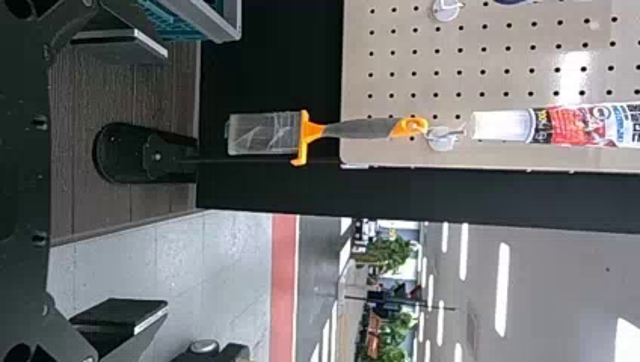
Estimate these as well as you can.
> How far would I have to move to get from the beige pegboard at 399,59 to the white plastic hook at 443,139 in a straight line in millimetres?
124
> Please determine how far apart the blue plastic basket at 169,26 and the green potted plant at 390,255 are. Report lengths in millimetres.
5608
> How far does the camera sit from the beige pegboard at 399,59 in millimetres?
437
